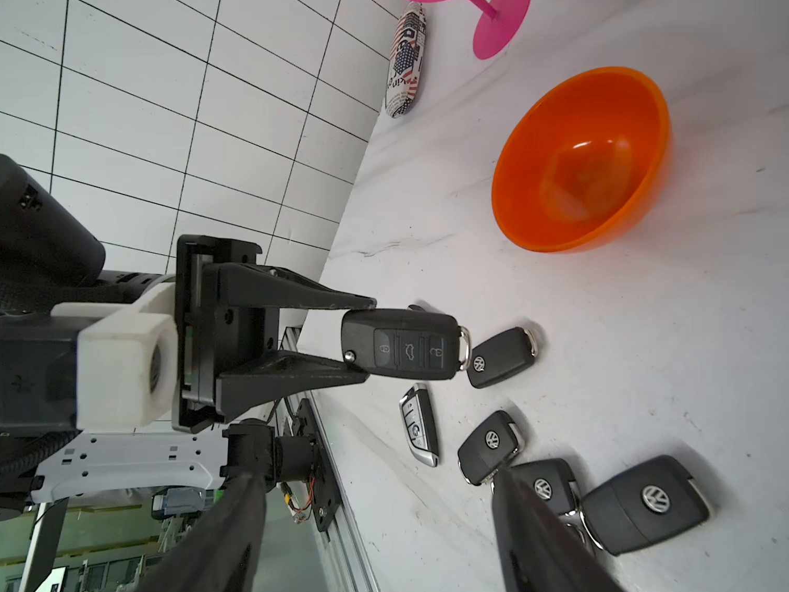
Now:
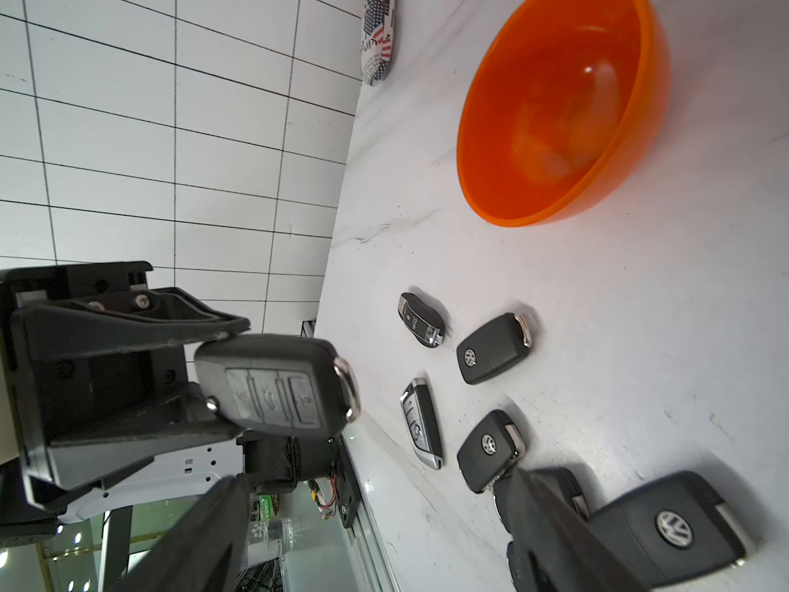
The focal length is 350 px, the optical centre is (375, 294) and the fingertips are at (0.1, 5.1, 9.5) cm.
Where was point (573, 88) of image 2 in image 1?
[594, 153]
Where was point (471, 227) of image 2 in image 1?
[484, 253]
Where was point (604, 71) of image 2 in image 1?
[622, 145]
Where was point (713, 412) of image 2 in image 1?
[687, 411]
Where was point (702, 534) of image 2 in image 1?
[677, 501]
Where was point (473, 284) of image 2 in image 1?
[482, 302]
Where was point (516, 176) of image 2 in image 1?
[540, 213]
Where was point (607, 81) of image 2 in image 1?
[624, 152]
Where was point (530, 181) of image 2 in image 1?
[552, 219]
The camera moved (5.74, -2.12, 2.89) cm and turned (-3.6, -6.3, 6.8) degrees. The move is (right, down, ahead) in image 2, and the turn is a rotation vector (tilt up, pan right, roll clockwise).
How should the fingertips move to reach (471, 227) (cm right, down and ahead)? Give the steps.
Same point in image 1: (484, 253)
Lens distortion: small
Corrected for the turn = (484, 253) rotated by (3.6, 6.3, -6.8) degrees = (522, 213)
Parallax in x = 522 - 471 = 51 px
Pixels from centre = 522 - 375 = 147 px
Depth = (focal length * move right - pixels from centre * move ahead) / parallax = (350 * 5.74 - 147 * 2.89) / 51 = (2009 - 424.83) / 51 = 1584.17 / 51 = 31.1 cm
Right of the camera ≈ 8.5 cm
Down from the camera ≈ -5.6 cm
From the fingertips = (right, down, depth) - fingertips = (8.5, -5.6, 31.1) - (0.1, 5.1, 9.5) = (8.4, -10.7, 21.6) cm
Between the fingers? no
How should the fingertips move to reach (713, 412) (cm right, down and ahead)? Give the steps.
Same point in image 1: (687, 411)
Lens distortion: small
Corrected for the turn = (687, 411) rotated by (3.6, 6.3, -6.8) degrees = (770, 356)
Parallax in x = 770 - 713 = 57 px
Pixels from centre = 770 - 375 = 395 px
Depth = (focal length * move right - pixels from centre * move ahead) / parallax = (350 * 5.74 - 395 * 2.89) / 57 = (2009 - 1141.55) / 57 = 867.45 / 57 = 15.2 cm
Right of the camera ≈ 14.8 cm
Down from the camera ≈ 4.8 cm
From the fingertips = (right, down, depth) - fingertips = (14.8, 4.8, 15.2) - (0.1, 5.1, 9.5) = (14.7, -0.3, 5.7) cm
Between the fingers? no
